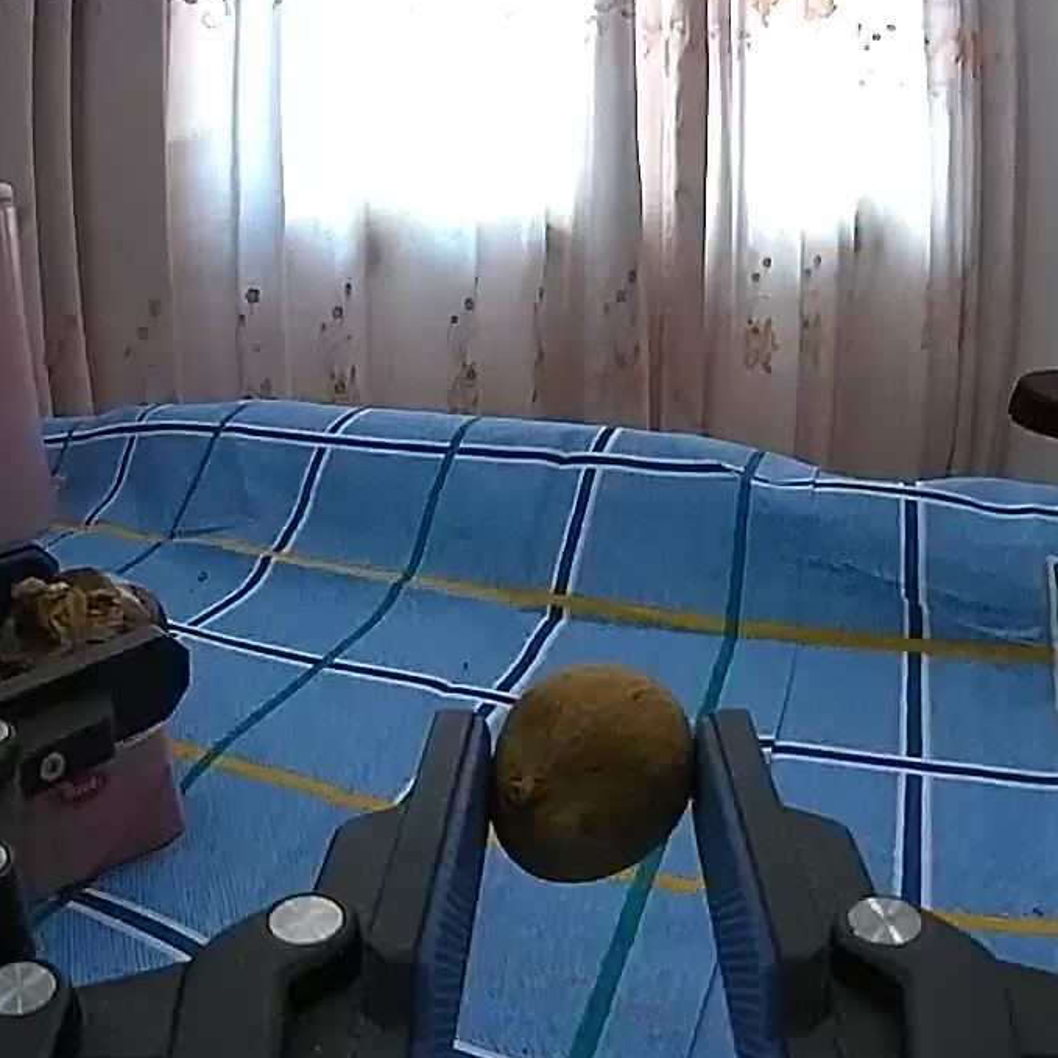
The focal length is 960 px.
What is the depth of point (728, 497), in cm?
42.8
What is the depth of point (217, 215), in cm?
111.6
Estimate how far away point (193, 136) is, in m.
1.069
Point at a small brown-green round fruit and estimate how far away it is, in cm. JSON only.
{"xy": [592, 764], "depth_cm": 10.9}
